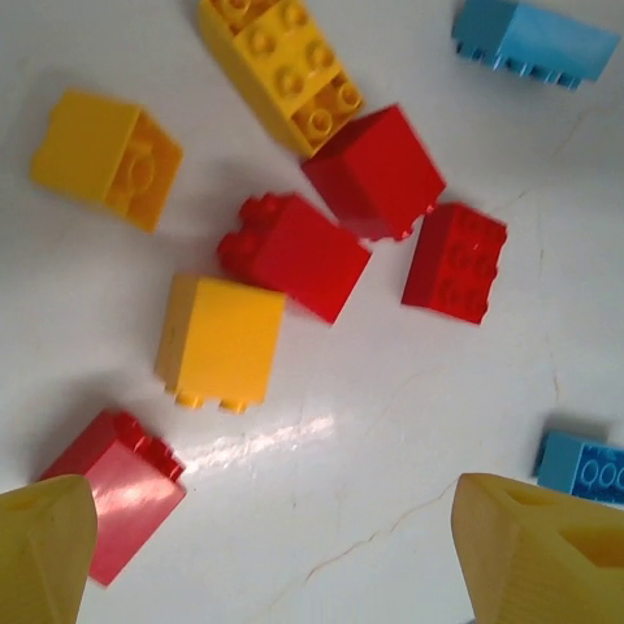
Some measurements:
### If this photo were rotated 90 degrees clockwise, would the tipped red lego at 115,489 end up below or above the yellow lego at 221,341?
Above.

### Which way would a fan aimed from the tipped red lego at 115,489 at the yellow lego at 221,341 push the air, right or left as seen by the camera?
Right.

